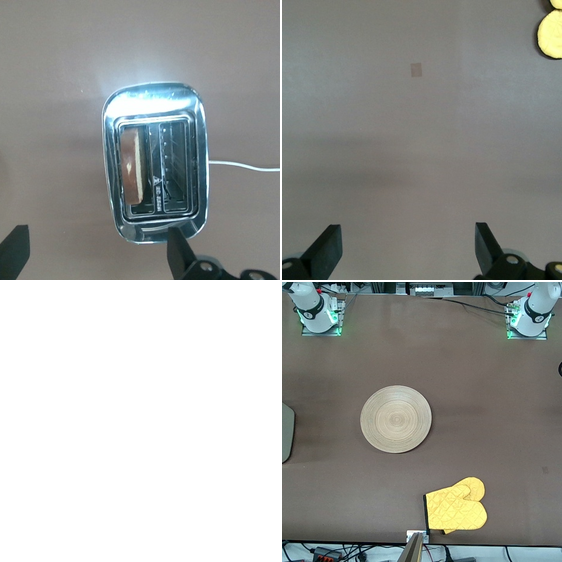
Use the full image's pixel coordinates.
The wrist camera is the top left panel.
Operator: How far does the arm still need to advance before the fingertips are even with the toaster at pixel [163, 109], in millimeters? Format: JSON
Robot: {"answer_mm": 186}
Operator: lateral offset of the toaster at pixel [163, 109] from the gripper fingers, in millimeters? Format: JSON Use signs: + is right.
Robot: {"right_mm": 81}
